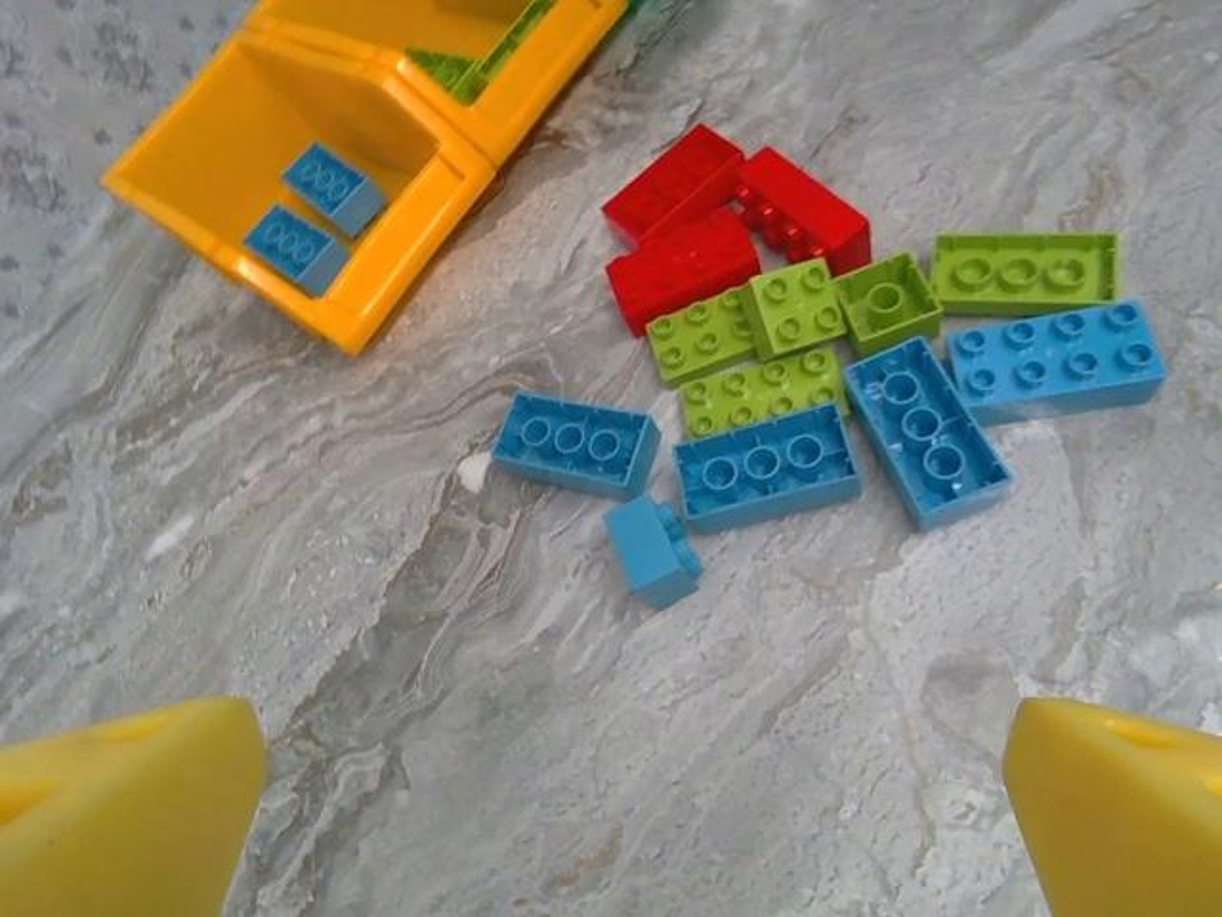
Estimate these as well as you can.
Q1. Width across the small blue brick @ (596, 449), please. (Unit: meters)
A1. 0.034

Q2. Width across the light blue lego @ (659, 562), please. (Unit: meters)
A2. 0.025

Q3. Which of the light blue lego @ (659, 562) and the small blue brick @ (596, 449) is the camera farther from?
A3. small blue brick

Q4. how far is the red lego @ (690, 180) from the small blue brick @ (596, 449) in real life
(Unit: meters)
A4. 0.136

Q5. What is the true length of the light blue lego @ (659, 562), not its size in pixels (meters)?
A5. 0.040

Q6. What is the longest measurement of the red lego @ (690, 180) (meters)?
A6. 0.067

